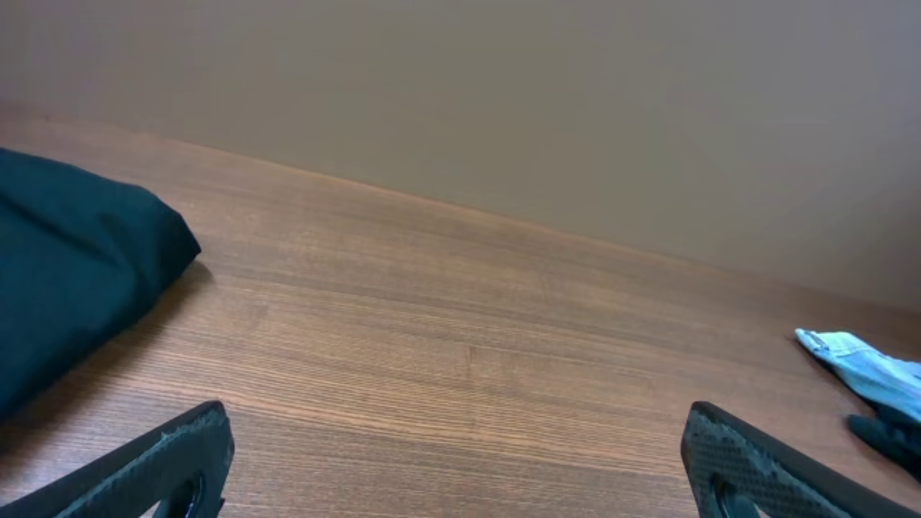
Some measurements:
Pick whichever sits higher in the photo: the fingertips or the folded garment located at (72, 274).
the folded garment located at (72, 274)
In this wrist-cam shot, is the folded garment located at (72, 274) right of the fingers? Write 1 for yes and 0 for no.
0
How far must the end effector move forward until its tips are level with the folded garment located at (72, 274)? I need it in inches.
6.9 in
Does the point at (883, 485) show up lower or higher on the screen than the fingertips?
lower
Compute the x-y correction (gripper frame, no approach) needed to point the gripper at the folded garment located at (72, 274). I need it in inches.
9.3 in left, then 2.3 in down
